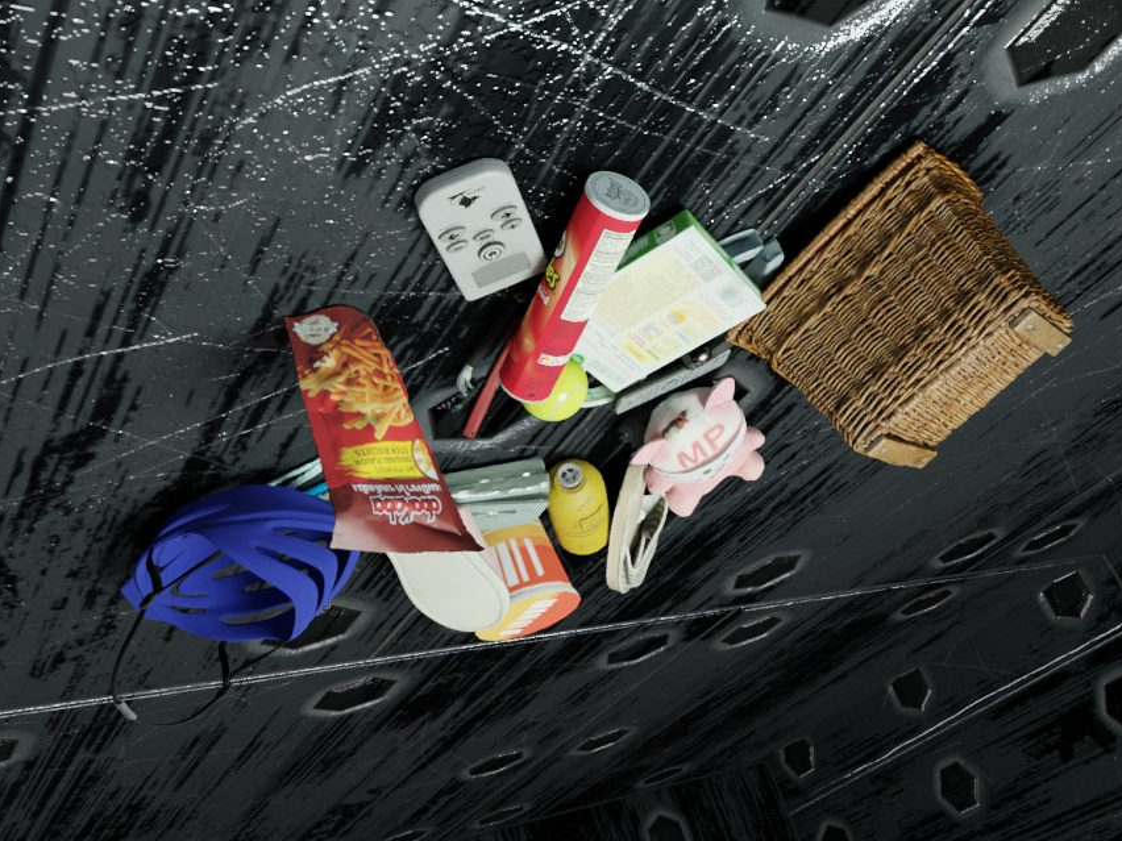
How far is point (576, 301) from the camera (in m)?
0.958
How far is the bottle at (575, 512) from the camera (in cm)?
137.1
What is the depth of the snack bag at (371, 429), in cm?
94.2
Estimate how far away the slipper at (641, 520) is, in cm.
146.7
